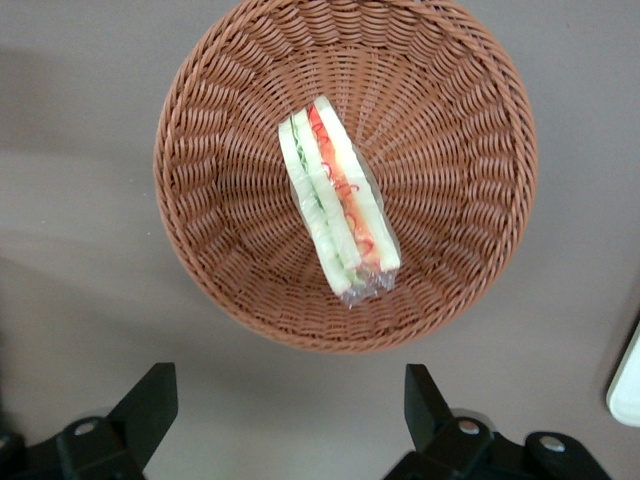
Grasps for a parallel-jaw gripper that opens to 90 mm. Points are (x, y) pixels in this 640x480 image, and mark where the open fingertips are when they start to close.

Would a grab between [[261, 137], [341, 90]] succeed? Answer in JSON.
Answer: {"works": false, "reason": "off_balance"}

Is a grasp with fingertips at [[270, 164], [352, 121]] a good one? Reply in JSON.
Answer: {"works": false, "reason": "off_balance"}

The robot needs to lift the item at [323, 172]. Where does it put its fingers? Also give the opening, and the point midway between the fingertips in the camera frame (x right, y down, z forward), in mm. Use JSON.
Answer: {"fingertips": [[309, 263], [399, 203]], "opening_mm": 74, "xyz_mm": [21, -8, 263]}

